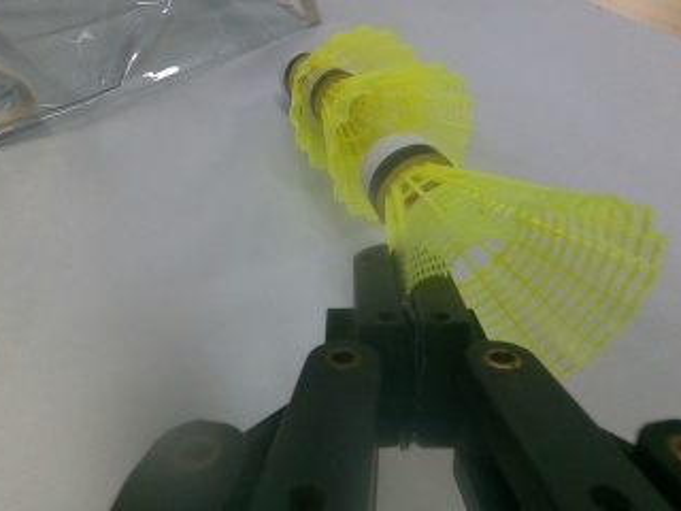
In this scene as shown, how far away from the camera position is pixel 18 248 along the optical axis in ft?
0.677

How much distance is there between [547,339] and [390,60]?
0.413 feet

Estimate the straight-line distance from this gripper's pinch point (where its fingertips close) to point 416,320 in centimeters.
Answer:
3.1

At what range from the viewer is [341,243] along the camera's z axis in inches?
7.57

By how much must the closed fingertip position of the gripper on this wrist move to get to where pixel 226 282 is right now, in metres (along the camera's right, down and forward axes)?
(-0.057, 0.002, 0.074)

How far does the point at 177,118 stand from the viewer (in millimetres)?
255

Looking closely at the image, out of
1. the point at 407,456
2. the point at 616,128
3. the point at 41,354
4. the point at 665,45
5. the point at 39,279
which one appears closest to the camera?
the point at 407,456

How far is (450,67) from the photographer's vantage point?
26.5 centimetres

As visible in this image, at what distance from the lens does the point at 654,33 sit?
0.893 ft

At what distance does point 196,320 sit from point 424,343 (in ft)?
0.396

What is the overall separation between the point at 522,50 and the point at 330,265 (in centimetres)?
18.9

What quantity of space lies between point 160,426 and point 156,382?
16 mm

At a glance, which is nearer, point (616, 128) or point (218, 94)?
point (616, 128)

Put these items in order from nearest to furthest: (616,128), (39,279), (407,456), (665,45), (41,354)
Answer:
1. (407,456)
2. (41,354)
3. (39,279)
4. (616,128)
5. (665,45)

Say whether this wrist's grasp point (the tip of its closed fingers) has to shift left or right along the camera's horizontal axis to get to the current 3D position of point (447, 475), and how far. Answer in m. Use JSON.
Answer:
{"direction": "right", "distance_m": 0.020}

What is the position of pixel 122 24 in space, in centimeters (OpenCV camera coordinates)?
(-15.2, -16.2, 32.5)

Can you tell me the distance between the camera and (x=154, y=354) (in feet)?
0.554

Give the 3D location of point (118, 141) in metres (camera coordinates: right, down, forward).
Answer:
(-0.117, -0.060, 0.246)

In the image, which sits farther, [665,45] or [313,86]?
[665,45]

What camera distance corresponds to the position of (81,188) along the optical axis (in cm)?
22.6

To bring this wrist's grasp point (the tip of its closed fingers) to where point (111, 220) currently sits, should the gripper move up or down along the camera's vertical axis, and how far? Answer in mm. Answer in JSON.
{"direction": "up", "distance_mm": 24}

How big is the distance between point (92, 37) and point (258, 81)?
139mm

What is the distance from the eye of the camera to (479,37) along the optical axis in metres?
0.283

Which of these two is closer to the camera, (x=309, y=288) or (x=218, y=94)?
(x=309, y=288)

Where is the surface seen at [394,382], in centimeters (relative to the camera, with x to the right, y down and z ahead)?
(0.9, 2.2, 7.9)

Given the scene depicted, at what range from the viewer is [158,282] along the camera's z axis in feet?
0.617

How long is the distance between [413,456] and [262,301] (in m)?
0.079
